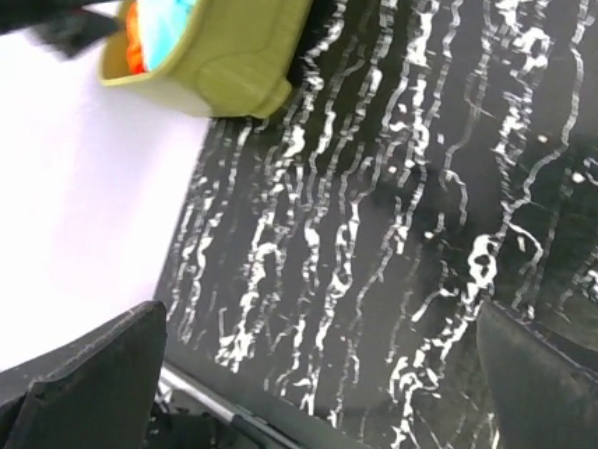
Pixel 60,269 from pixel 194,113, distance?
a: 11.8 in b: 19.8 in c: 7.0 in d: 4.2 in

a: 11.8 in

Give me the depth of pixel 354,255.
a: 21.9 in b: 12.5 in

a: 21.9 in

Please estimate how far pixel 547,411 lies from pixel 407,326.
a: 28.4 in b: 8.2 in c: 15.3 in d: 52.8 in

c: 15.3 in

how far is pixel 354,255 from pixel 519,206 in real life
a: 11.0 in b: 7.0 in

b: 7.0 in

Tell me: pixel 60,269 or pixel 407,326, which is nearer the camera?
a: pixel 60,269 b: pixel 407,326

b: pixel 407,326

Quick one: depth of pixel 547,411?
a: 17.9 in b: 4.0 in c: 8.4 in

b: 4.0 in

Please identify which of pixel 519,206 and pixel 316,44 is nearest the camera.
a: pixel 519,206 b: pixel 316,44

a: pixel 519,206

